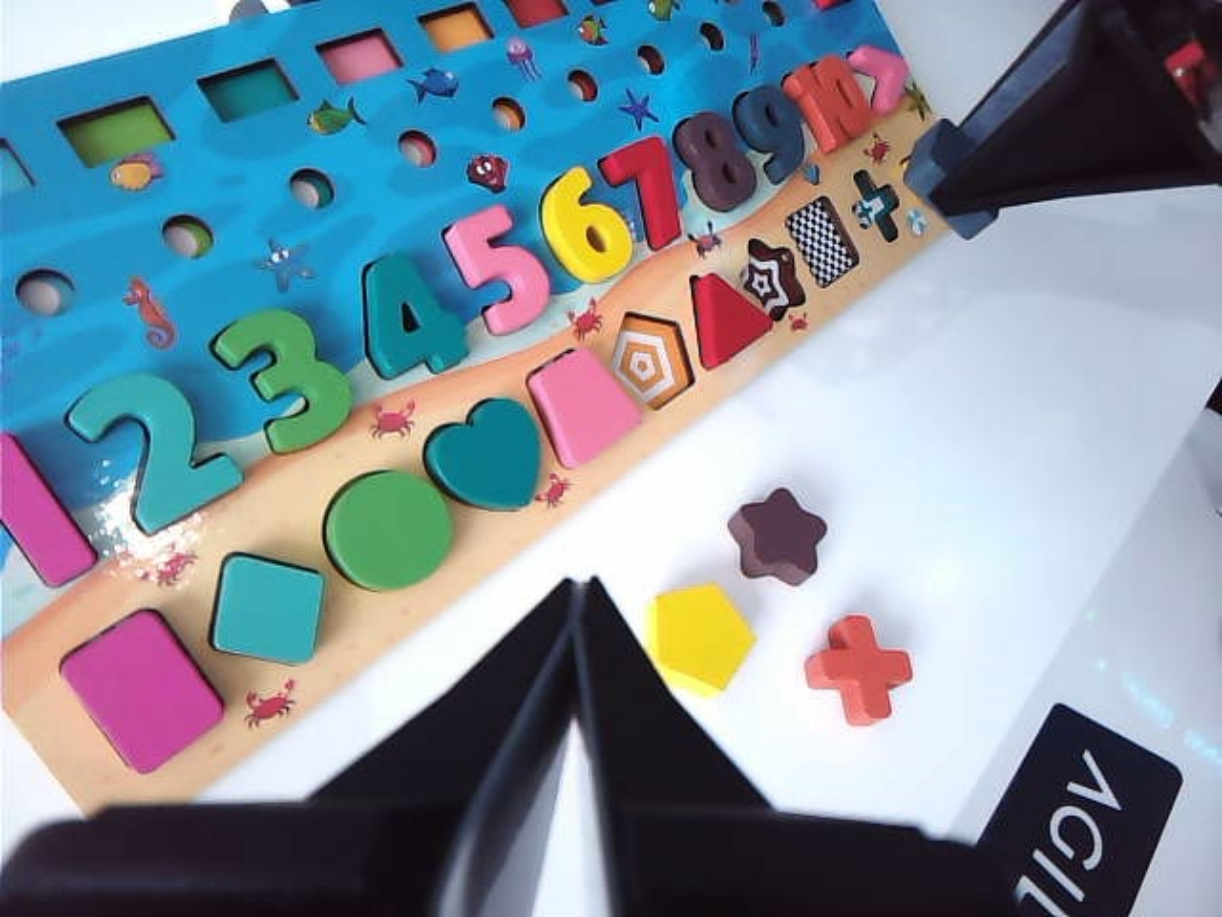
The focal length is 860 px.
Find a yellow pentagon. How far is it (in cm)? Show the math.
Location: (697, 635)
Edge pixels: (665, 592), (729, 683)
Size in the image = √((729 - 665)² + (683 - 592)²) = 111 px
Physical size ≈ 3.5 cm
Depth = focal length · physical size / size in the image = 860 · 3.5 / 111 = 27.1 cm
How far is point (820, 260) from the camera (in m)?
0.361
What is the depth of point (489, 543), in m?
0.264
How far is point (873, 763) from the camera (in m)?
0.313
